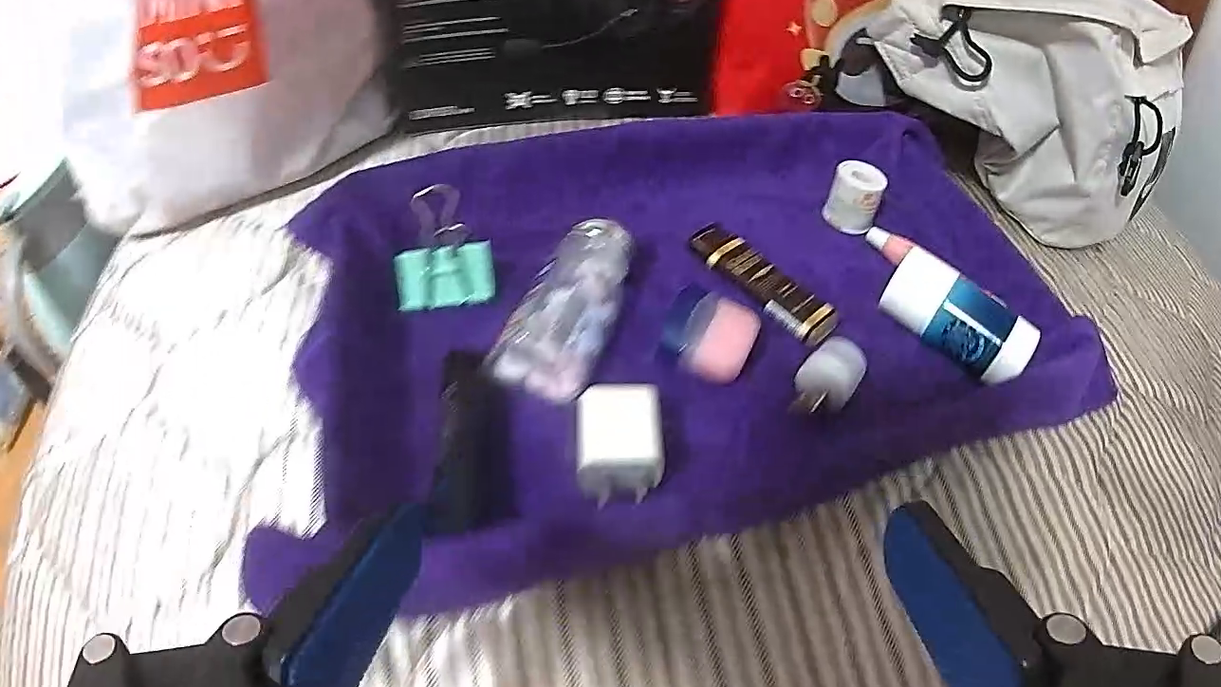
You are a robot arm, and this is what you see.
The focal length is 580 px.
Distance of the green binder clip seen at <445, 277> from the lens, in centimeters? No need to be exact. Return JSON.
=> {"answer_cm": 25}
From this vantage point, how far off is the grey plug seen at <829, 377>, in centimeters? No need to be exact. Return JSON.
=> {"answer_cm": 22}
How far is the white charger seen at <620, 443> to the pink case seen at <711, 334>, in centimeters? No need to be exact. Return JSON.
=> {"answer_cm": 6}
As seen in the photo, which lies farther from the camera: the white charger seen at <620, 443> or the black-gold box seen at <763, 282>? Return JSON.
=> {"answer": "black-gold box"}
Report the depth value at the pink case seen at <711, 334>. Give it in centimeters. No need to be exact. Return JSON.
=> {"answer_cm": 23}
